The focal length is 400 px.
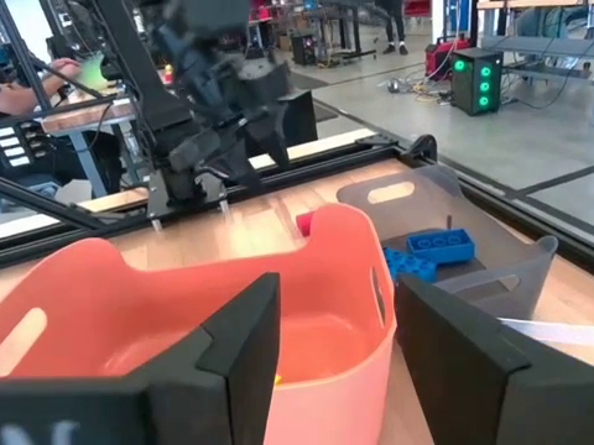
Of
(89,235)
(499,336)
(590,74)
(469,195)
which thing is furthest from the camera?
(590,74)

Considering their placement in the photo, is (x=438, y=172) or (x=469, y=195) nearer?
(x=438, y=172)

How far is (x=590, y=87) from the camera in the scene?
343.3 centimetres

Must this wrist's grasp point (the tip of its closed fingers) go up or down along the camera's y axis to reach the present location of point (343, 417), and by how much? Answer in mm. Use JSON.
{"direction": "down", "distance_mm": 84}

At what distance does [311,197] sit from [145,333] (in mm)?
321

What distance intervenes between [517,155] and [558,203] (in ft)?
2.144

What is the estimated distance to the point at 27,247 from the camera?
1.927 ft

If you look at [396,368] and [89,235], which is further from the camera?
[89,235]

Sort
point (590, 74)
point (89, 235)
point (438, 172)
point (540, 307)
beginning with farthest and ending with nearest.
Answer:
point (590, 74)
point (89, 235)
point (438, 172)
point (540, 307)

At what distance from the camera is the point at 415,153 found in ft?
2.113

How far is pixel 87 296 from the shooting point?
353 millimetres

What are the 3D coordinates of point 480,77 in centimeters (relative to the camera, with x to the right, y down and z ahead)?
(151.5, -119.7, 323.1)

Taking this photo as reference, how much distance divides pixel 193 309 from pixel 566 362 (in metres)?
0.354

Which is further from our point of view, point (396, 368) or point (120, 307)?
point (120, 307)

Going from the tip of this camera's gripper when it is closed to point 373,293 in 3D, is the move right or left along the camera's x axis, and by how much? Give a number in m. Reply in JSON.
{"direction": "right", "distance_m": 0.047}

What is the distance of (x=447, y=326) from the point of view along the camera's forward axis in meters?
0.075

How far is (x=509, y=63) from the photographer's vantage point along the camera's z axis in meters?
3.553

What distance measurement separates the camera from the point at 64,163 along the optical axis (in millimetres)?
1781

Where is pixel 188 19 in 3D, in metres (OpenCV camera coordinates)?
(-0.096, -0.182, 0.356)

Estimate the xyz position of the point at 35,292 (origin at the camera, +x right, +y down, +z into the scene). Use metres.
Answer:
(-0.205, 0.055, 0.317)

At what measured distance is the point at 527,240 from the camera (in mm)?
437

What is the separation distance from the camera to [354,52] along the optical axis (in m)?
5.404

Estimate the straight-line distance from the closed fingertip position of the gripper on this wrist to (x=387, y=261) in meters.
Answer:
0.312

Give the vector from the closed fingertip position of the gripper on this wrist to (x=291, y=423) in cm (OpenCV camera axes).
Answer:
(-1.6, 8.5, 9.5)

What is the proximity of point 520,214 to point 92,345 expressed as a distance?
46.3 cm

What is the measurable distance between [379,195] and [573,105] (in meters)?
3.579

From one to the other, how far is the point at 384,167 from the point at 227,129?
1.082 feet
